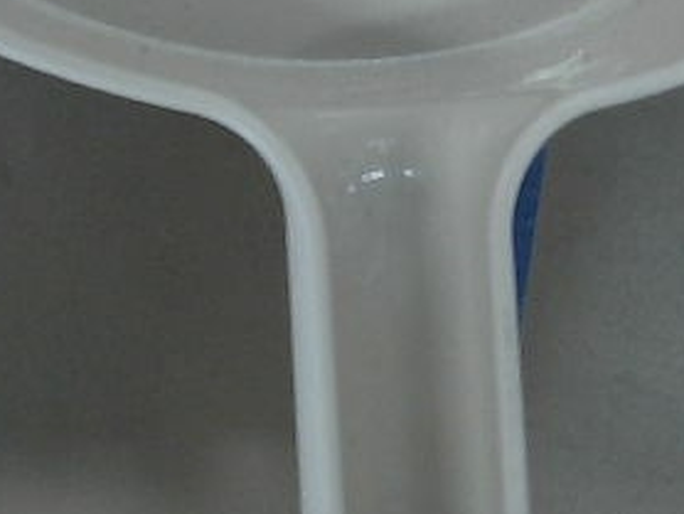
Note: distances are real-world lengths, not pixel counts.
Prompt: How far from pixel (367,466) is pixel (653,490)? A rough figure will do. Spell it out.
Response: Thirteen centimetres

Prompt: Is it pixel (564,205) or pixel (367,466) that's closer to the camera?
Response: Pixel (367,466)

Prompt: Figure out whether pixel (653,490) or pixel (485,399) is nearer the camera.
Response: Pixel (485,399)

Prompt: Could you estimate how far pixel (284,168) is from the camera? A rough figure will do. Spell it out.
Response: Fifteen centimetres

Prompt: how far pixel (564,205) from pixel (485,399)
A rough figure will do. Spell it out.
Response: Ten centimetres

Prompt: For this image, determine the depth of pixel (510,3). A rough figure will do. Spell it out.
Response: Twenty centimetres

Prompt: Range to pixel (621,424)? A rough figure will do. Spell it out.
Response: Twenty-five centimetres

